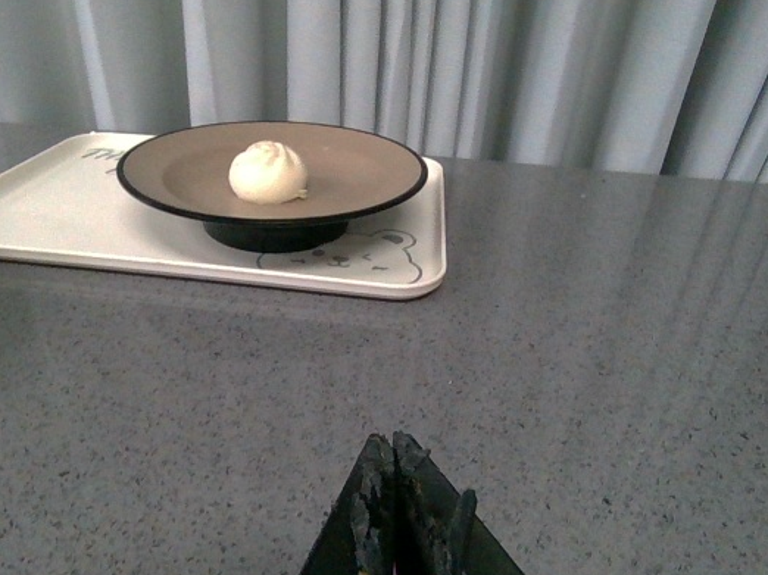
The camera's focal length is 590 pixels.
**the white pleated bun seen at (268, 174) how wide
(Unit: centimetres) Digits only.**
5.7

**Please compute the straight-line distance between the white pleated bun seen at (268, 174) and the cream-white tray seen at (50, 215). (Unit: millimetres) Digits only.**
186

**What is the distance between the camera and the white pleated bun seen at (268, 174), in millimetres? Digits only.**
418

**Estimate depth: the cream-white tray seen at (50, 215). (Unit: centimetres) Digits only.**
46.5

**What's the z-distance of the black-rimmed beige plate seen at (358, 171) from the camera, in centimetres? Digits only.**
48.0

